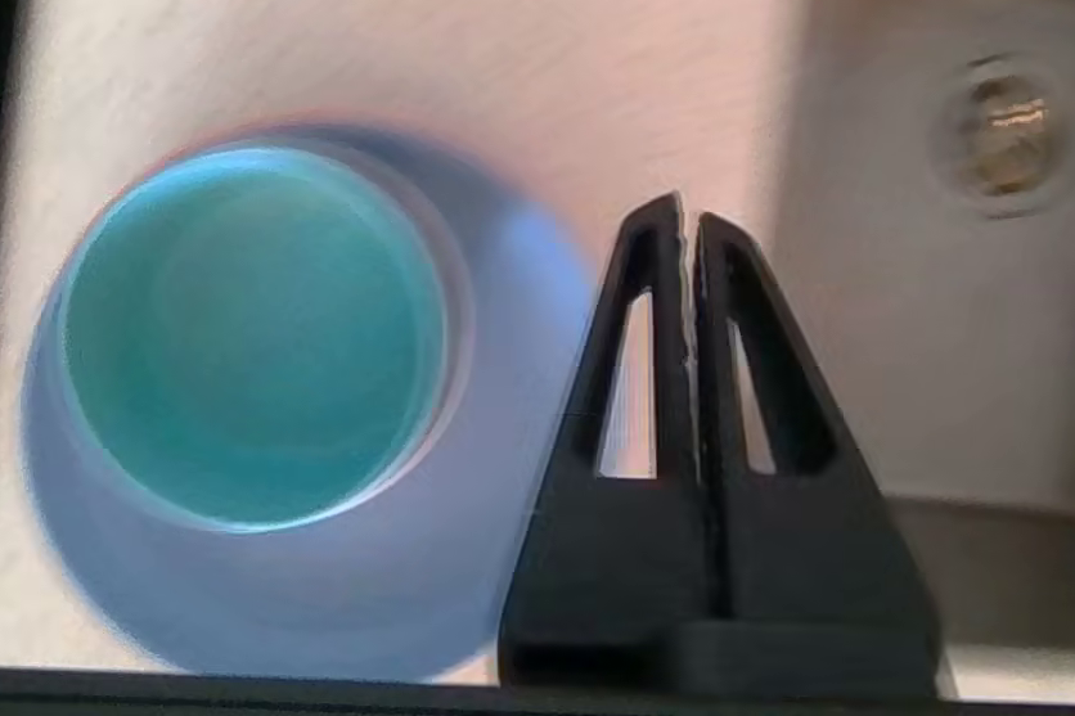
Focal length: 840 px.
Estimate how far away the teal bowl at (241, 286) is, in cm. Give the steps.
Real size ~ 13.4 cm
Endpoints: (200, 155), (316, 519)
Size in pixels = sqrt((316 - 200)**2 + (519 - 155)**2) = 382 px
Depth = focal length * real size / size in pixels = 840 * 13.4 / 382 = 29.5 cm
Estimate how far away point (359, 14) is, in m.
0.331
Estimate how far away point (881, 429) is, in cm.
60.0
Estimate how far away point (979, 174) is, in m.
0.614
